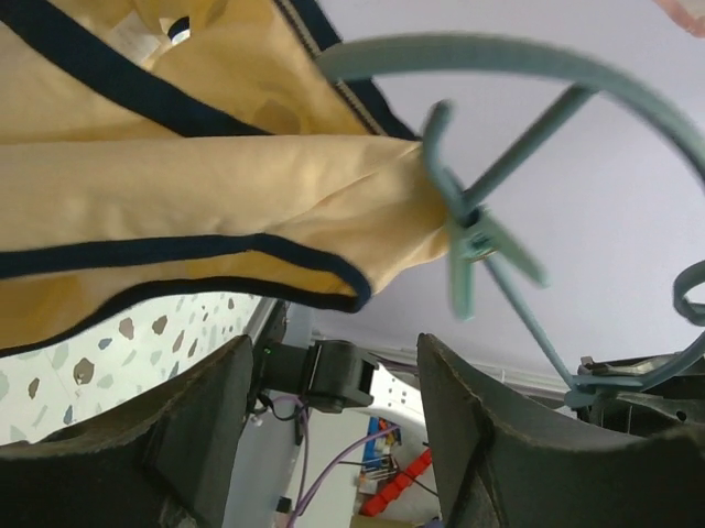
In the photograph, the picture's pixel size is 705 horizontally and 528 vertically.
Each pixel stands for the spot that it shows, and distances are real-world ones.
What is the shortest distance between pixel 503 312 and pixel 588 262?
7.08 inches

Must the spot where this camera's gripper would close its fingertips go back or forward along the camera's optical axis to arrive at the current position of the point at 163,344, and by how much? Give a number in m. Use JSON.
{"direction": "forward", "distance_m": 0.185}

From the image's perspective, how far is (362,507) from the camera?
8.308 feet

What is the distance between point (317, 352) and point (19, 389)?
378mm

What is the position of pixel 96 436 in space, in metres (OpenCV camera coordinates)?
(-0.043, 0.027, 0.069)

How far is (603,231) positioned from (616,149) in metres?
0.138

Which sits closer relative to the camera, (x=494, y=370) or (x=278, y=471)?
(x=278, y=471)

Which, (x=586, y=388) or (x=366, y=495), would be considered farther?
(x=366, y=495)

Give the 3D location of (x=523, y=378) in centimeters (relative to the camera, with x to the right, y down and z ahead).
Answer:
(34.8, 23.6, 90.5)

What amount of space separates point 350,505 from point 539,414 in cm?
264.6

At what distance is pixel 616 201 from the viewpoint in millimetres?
651

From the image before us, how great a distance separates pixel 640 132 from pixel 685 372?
0.372 m

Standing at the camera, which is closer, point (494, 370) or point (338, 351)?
point (338, 351)

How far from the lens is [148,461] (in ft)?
0.229

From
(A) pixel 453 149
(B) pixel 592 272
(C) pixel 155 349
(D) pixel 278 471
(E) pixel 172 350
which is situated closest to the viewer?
(C) pixel 155 349

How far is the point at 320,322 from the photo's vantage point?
94.2 cm

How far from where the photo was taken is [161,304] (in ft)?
1.049

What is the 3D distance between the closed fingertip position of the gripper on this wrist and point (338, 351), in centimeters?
41.0

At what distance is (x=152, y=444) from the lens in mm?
72

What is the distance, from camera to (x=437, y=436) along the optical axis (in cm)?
10.9

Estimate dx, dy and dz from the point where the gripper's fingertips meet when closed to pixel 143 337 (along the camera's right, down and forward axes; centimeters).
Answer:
(-14.5, 2.5, 15.6)

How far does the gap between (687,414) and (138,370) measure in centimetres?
43.0

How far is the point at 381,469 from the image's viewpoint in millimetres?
2664

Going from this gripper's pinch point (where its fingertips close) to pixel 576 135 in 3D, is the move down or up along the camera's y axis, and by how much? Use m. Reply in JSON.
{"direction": "up", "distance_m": 0.213}

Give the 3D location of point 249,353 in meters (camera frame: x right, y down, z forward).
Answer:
(-0.036, 0.028, 0.140)

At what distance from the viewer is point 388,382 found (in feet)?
1.913

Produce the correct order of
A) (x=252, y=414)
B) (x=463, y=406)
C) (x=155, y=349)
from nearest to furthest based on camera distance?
(x=463, y=406)
(x=155, y=349)
(x=252, y=414)
